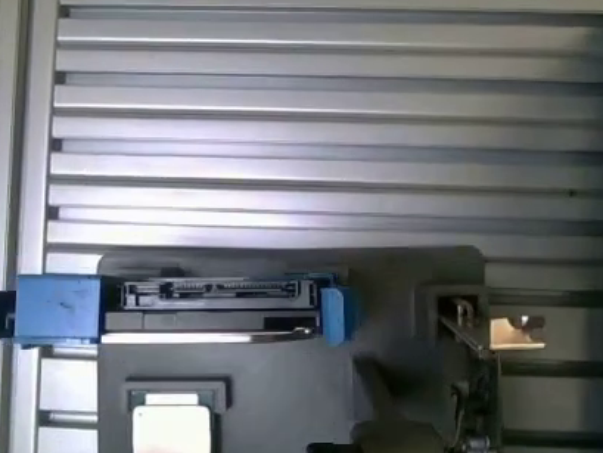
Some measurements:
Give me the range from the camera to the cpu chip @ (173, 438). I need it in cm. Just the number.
30.8
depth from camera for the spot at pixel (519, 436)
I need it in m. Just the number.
0.326
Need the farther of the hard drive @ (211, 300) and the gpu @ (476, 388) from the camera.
gpu
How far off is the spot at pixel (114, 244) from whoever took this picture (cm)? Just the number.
33.8
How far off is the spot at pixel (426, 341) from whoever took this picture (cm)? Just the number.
29.6
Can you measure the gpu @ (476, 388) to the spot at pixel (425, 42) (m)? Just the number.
0.197
